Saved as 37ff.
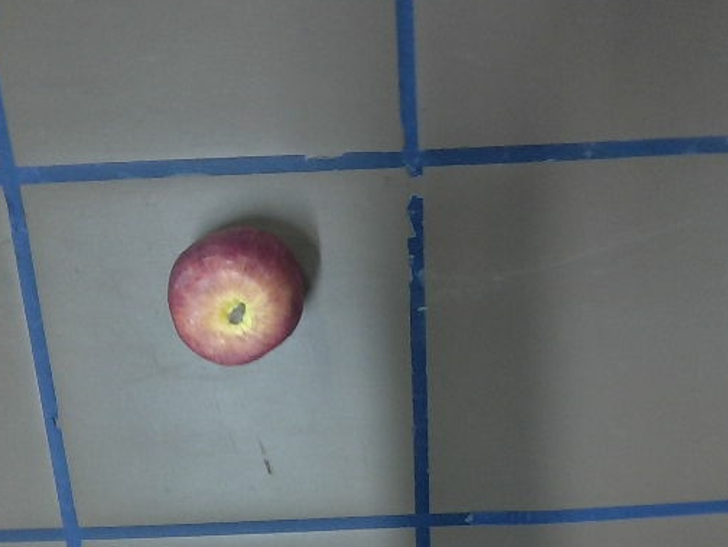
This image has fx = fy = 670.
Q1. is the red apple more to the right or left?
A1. left

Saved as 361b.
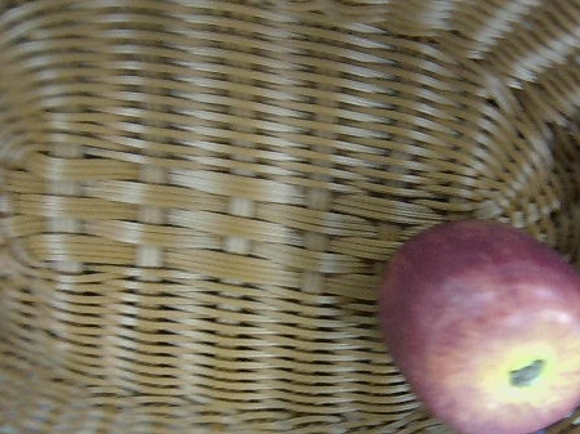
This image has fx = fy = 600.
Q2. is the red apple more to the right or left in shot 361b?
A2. right

